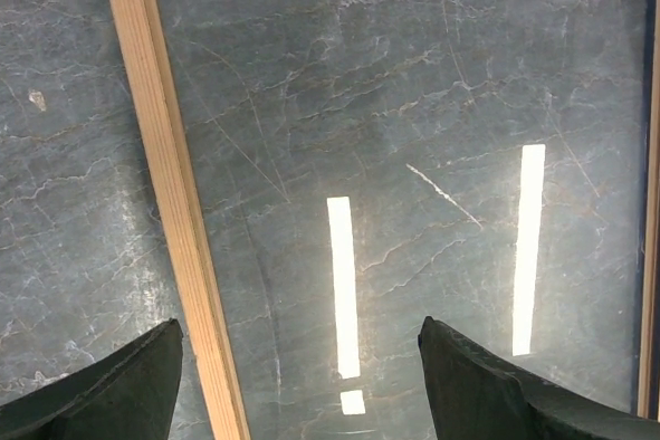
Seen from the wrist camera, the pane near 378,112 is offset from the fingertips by 4.3 cm to the right.
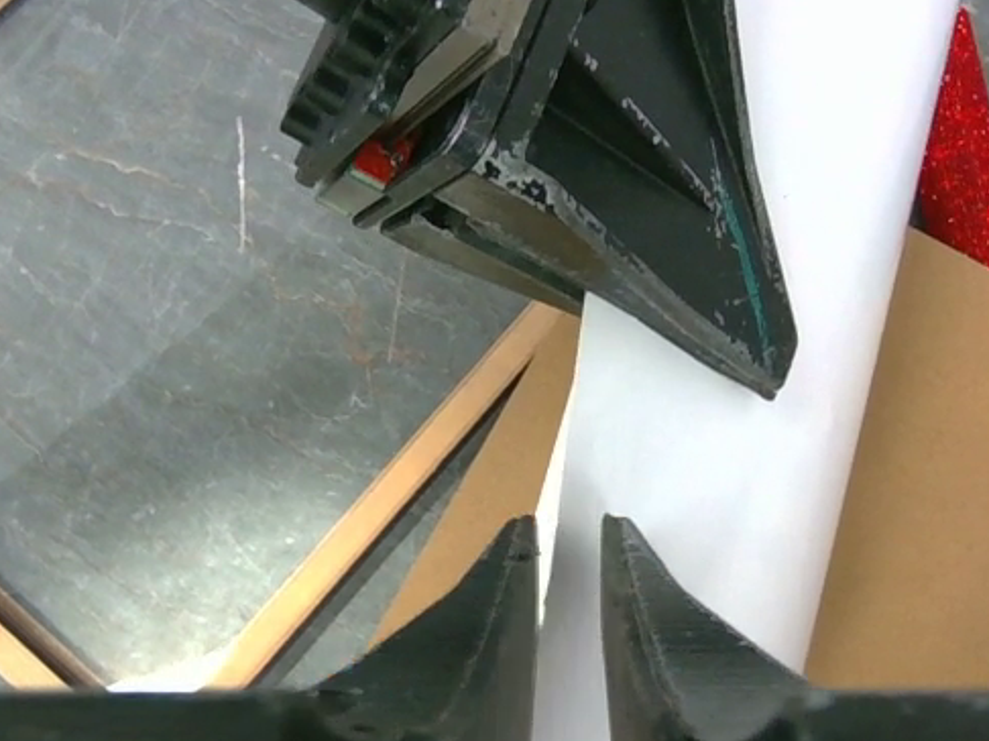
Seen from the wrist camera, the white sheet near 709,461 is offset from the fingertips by 2.9 cm to the right.
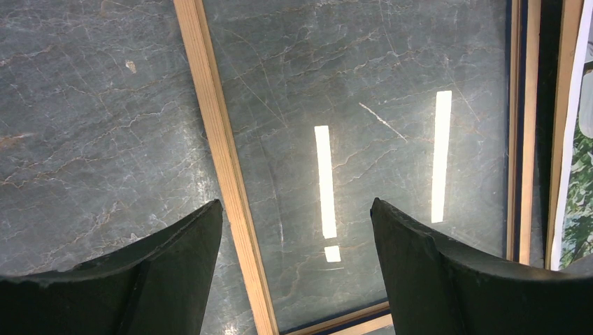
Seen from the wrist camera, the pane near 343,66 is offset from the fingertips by 4.1 cm to the right.
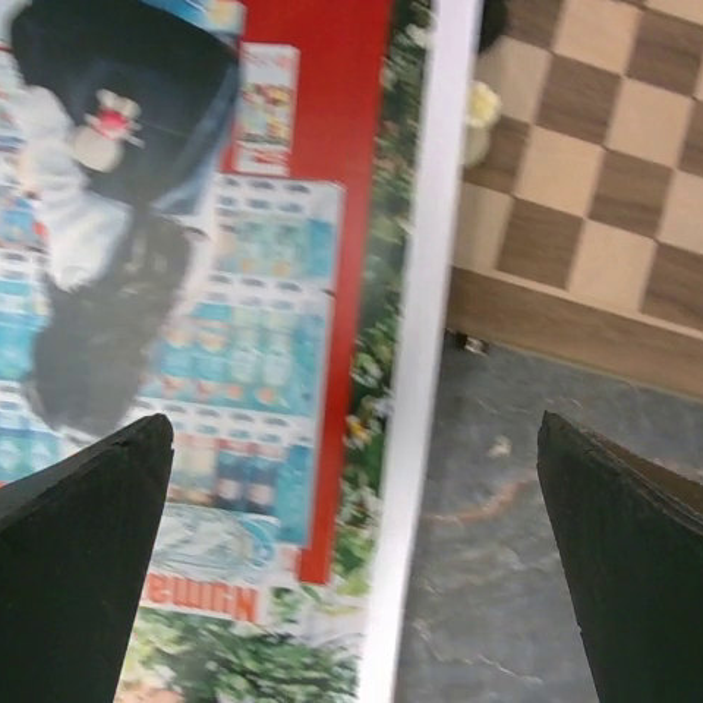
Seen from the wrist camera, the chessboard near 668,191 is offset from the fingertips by 12.6 cm to the right.
